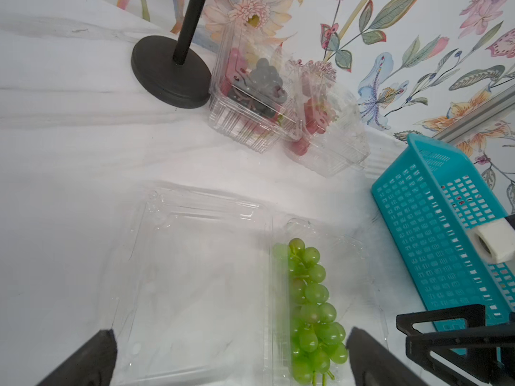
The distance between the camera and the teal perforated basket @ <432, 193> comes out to 35.6 centimetres.
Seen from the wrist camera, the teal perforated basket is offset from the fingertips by 29.6 centimetres right.
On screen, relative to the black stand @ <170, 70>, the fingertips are lower.
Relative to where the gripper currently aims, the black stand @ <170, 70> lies 8.1 centimetres left and 9.7 centimetres up.
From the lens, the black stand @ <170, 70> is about 31.1 centimetres away.
